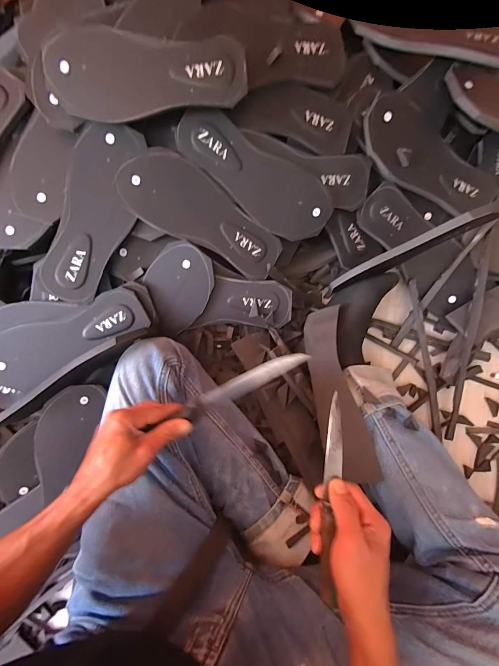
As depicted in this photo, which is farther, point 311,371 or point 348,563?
point 311,371

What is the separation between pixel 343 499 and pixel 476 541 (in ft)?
0.620

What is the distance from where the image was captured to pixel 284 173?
46.5cm

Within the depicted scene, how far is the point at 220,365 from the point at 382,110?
46.3 centimetres

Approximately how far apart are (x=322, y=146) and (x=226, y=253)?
0.719 feet

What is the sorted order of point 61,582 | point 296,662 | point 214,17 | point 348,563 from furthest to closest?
1. point 61,582
2. point 214,17
3. point 296,662
4. point 348,563

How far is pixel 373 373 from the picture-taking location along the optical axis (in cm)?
48.9

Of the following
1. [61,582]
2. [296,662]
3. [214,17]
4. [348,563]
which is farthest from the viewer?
[61,582]

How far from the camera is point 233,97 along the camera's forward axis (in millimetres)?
395

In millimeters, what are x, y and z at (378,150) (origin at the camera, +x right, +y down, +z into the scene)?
(199, -282, 478)

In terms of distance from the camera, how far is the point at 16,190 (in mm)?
423

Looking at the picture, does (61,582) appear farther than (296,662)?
Yes

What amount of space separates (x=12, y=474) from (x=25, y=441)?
0.170 feet

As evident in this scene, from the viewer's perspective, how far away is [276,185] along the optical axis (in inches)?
18.41

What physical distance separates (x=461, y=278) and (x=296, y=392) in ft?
1.117

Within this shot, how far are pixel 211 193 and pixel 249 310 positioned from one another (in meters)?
0.184

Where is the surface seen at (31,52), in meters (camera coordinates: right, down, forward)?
(-0.274, -0.354, 0.390)

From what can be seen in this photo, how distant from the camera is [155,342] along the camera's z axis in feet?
1.455

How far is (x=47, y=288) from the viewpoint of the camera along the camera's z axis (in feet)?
1.433

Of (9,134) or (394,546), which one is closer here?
(9,134)

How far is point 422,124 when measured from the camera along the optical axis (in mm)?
471

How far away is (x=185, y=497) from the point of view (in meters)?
0.394

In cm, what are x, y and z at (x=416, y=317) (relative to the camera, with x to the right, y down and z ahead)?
(28.3, -2.7, 52.3)
